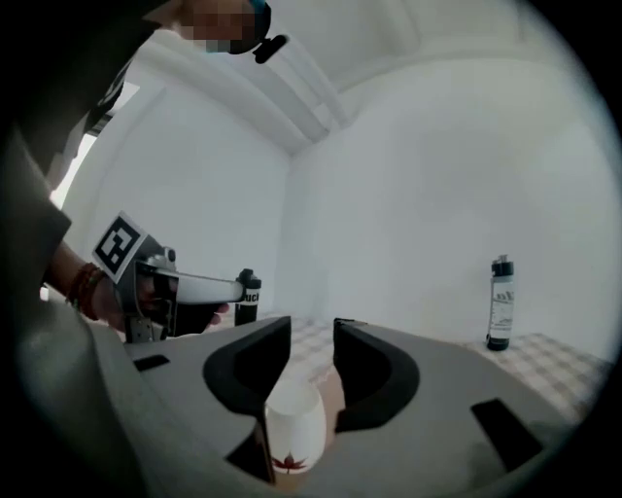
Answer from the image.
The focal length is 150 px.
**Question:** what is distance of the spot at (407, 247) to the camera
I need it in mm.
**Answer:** 468mm, roughly.

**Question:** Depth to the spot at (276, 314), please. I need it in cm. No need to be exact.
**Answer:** 67cm from the camera.

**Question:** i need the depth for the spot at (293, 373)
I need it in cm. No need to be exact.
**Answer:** About 25cm.

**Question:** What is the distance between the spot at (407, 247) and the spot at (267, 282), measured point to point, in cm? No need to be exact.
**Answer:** Straight line: 72cm.

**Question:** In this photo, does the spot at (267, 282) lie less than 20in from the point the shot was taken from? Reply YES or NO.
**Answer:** NO.

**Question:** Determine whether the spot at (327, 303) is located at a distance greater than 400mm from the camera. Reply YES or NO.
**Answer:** YES.

